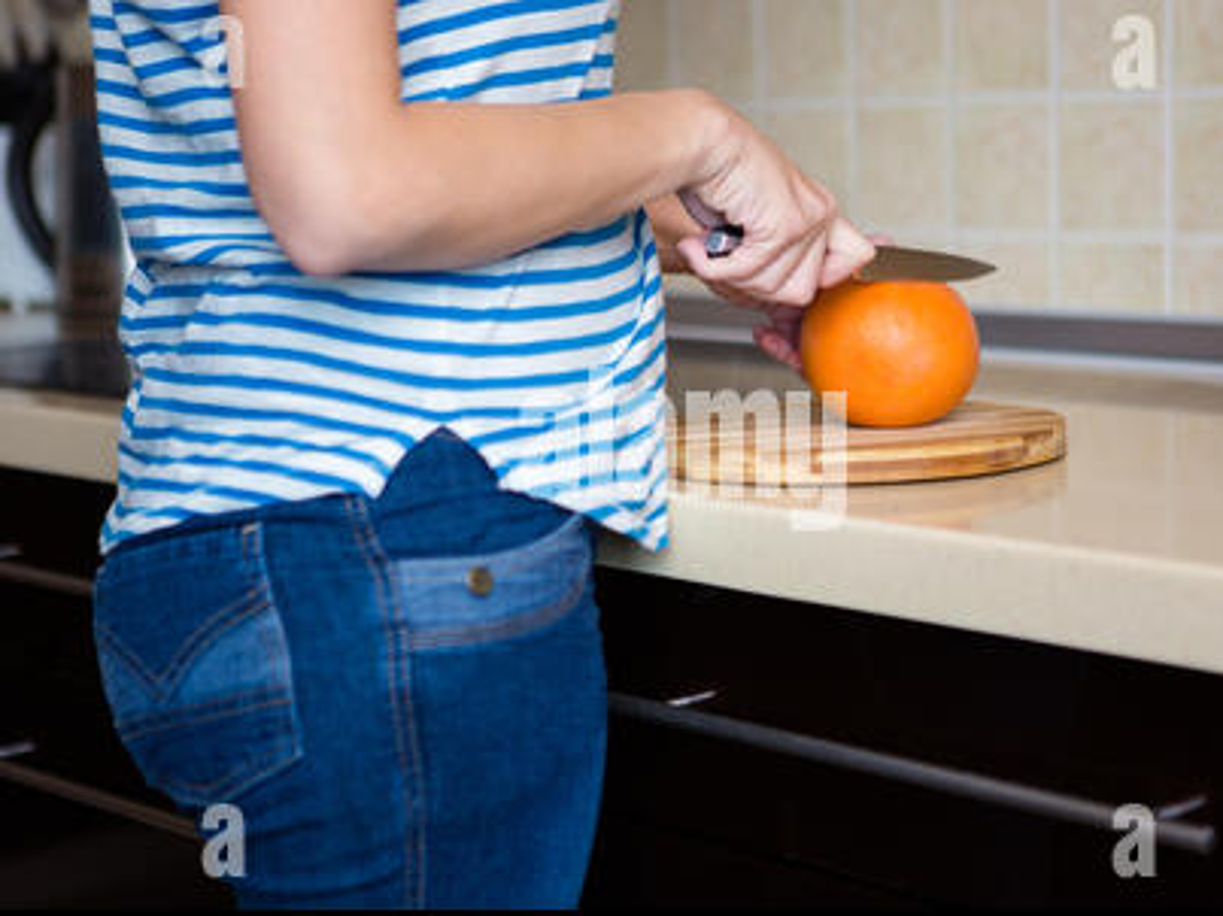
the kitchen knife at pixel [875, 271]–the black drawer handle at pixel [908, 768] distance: 0.36 m.
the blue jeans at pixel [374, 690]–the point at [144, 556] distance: 0.14 m.
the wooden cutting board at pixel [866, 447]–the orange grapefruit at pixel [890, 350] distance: 0.08 m.
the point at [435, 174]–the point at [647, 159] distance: 0.15 m.
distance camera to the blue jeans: 1.40 m.
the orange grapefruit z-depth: 1.70 m.
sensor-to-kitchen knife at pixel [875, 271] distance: 1.75 m.
